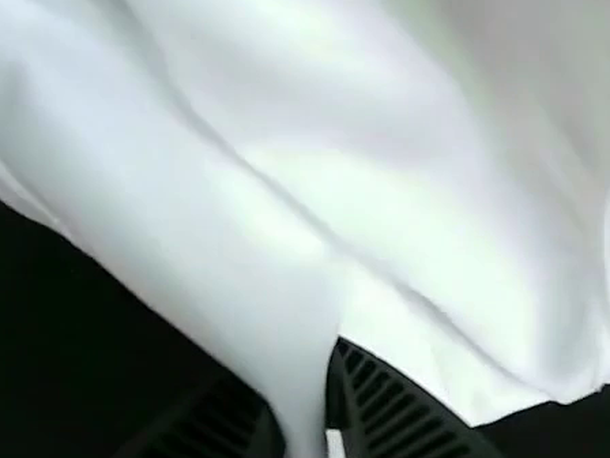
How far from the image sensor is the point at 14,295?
174 mm

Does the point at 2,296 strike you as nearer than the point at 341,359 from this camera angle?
No

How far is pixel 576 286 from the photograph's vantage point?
0.147m

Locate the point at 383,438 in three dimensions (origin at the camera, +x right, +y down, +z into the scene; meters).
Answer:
(0.012, 0.033, 0.097)

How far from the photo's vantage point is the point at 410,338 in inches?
6.03

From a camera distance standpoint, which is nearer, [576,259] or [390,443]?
[390,443]

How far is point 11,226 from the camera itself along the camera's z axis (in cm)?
16.2

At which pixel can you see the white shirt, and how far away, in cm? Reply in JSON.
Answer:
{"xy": [358, 135], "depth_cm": 13.4}

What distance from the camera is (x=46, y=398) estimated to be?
19.4 cm

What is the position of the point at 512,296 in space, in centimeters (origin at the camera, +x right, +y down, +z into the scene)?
(5.1, 1.7, 14.9)

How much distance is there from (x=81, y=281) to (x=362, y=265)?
0.252 ft

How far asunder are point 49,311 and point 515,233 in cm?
12.6

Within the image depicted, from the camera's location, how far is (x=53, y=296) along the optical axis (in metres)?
0.172

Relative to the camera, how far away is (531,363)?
0.154m

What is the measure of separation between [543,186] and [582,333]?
4.0 centimetres

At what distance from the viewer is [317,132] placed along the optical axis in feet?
0.442

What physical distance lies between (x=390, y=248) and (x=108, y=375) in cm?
9.7

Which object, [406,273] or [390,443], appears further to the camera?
[406,273]
